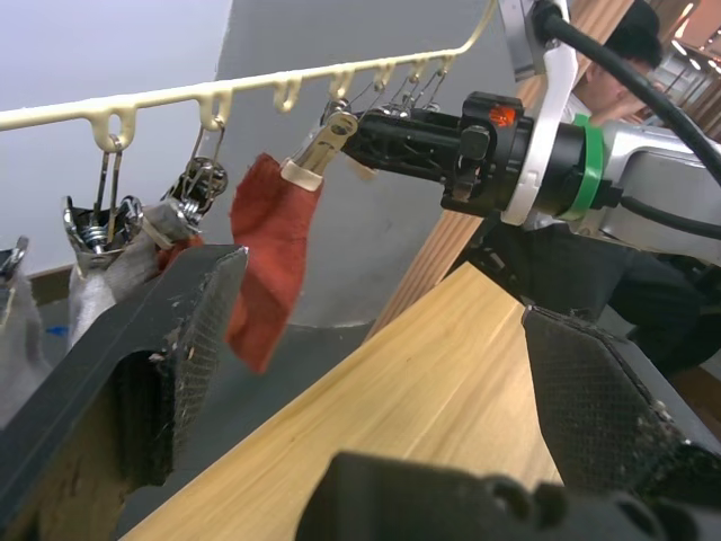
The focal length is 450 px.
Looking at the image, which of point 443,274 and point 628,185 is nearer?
point 628,185

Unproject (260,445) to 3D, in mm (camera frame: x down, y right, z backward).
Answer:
(146, -82, -369)

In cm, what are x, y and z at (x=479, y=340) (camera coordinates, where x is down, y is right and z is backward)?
(9.1, 15.2, -56.9)

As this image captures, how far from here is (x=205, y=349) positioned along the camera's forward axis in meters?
0.077

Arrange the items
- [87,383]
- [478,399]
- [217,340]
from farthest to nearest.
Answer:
[478,399]
[217,340]
[87,383]

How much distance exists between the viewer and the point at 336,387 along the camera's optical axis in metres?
0.451

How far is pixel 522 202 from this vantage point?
226mm

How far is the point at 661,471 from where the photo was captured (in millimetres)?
63

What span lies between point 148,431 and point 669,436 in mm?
76

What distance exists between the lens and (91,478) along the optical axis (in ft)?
0.203

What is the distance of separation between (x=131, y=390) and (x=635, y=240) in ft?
0.797

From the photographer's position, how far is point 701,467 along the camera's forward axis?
60mm

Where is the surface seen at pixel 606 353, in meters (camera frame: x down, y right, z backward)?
(0.015, 0.043, -0.077)

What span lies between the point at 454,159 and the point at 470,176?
0.012 meters

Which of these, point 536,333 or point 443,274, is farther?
point 443,274

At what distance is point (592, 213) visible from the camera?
232 millimetres

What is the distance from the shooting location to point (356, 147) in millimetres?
222

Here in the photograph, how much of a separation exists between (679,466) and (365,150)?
0.188 meters

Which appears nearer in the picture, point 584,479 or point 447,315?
point 584,479

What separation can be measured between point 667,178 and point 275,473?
326 millimetres

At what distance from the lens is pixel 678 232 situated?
214 millimetres

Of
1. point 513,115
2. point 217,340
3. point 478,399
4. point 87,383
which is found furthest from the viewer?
point 478,399

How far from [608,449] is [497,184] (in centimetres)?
17.1
